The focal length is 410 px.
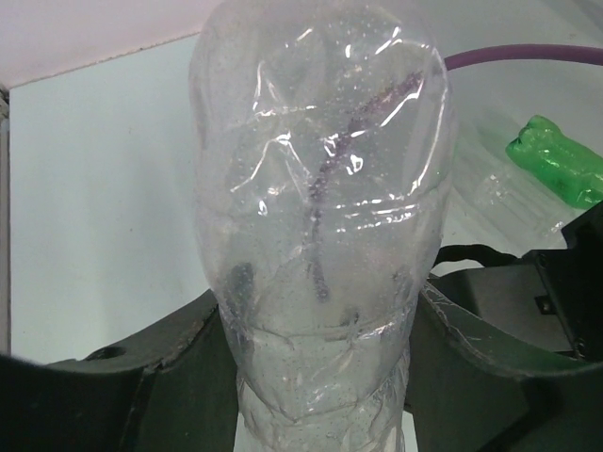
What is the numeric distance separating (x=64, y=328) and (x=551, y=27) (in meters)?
0.795

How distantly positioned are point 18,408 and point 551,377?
56mm

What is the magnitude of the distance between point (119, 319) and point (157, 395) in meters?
0.433

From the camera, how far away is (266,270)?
0.269 feet

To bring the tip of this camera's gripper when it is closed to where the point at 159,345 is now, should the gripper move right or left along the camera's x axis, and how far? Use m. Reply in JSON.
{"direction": "left", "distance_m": 0.037}

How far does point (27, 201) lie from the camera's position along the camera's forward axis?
554 mm

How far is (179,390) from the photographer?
7.5cm

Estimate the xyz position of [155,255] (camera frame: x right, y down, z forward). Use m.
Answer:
(-0.170, 0.035, 0.490)

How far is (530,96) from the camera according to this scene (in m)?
0.542

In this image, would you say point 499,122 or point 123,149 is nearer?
point 499,122

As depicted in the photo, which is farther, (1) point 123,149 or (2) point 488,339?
(1) point 123,149

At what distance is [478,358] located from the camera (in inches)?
2.59

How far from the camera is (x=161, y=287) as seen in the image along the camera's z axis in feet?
1.534

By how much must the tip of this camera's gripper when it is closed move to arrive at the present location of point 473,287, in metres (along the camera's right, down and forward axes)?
(0.057, 0.006, 0.004)

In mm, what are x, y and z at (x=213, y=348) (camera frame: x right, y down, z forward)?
(-20, 28, 94)

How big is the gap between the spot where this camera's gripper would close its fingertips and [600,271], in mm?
125

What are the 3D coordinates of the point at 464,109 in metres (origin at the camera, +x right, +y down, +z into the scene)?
(0.226, -0.162, 0.545)

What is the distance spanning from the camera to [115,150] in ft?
1.910

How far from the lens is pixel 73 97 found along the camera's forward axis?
2.127 ft

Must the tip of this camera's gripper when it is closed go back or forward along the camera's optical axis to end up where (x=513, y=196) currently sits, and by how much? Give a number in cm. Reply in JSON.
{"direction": "forward", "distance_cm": 32.0}

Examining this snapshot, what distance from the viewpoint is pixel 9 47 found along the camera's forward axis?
644 mm

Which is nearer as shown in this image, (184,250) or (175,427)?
(175,427)

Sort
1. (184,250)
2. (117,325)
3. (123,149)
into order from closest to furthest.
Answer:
(117,325)
(184,250)
(123,149)

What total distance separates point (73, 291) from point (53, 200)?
5.65 inches

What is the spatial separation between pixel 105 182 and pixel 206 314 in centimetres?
51.8

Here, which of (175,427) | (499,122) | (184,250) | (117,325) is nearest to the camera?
(175,427)

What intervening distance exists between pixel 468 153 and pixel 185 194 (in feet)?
1.209
